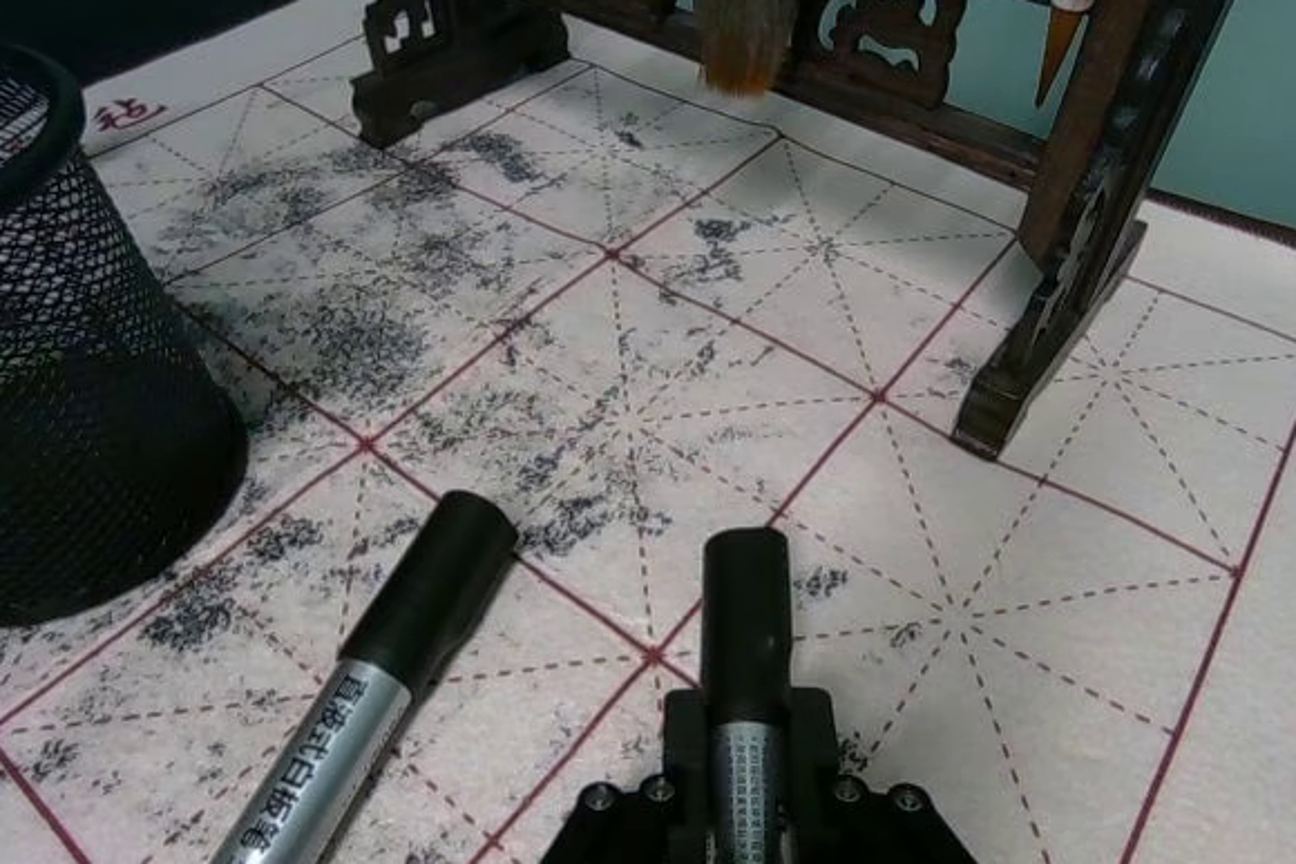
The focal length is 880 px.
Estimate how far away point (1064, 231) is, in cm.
20.2
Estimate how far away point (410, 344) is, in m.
0.262
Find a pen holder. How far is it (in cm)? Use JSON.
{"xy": [121, 447], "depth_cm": 19.0}
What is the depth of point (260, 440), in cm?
23.9
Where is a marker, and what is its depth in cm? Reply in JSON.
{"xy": [430, 606], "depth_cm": 18.8}
